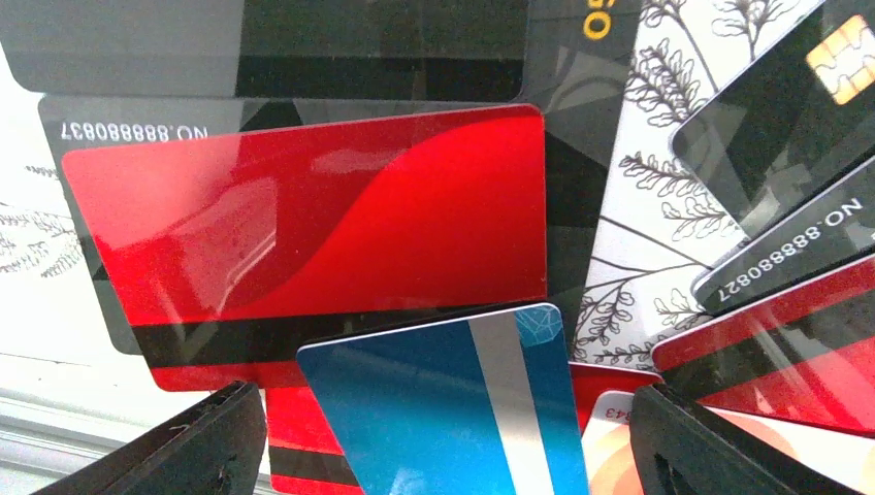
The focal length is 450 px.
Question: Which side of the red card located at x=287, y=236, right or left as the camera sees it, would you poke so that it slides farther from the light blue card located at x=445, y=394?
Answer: right

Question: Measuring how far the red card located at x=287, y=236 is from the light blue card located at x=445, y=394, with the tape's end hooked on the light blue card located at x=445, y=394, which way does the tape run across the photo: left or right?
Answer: left

